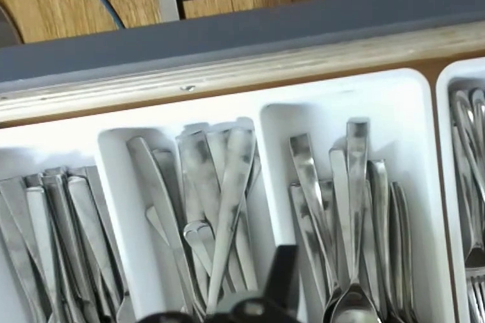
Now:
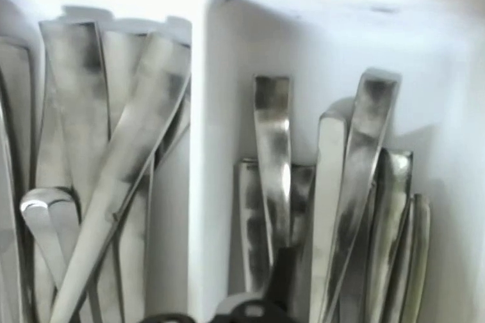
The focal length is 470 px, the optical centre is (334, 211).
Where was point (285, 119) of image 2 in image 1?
[310, 157]
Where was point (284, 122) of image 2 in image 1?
[310, 159]
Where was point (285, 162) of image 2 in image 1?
[315, 181]
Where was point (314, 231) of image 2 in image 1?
[340, 216]
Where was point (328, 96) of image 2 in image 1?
[331, 138]
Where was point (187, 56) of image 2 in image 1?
[251, 136]
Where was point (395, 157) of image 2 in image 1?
[376, 164]
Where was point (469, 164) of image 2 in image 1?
[415, 159]
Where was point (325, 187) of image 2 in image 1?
[340, 190]
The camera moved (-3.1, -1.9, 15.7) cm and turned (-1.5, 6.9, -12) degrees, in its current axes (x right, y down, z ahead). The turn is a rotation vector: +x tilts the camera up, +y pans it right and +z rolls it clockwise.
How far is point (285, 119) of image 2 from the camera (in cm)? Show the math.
In image 1: (310, 157)
Lens distortion: small
With the camera's turn undone = (310, 157) rotated by (1.5, -6.9, 12) degrees = (266, 134)
Shift in x = 266 − 285 = -19 px
Pixels from centre = 266 − 334 = -68 px
Depth = (focal length × move right − pixels from centre × move ahead) / shift = (470 × (-3.1) − (-68) × 15.7) / (-19) = (-1457 − (-1067.6)) / (-19) = -389.4 / (-19) = 20.5 cm
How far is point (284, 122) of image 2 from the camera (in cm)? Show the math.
In image 1: (310, 159)
Lens distortion: small
With the camera's turn undone = (310, 159) rotated by (1.5, -6.9, 12) degrees = (266, 136)
Shift in x = 266 − 284 = -18 px
Pixels from centre = 266 − 334 = -68 px
Depth = (focal length × move right − pixels from centre × move ahead) / shift = (470 × (-3.1) − (-68) × 15.7) / (-18) = (-1457 − (-1067.6)) / (-18) = -389.4 / (-18) = 21.6 cm
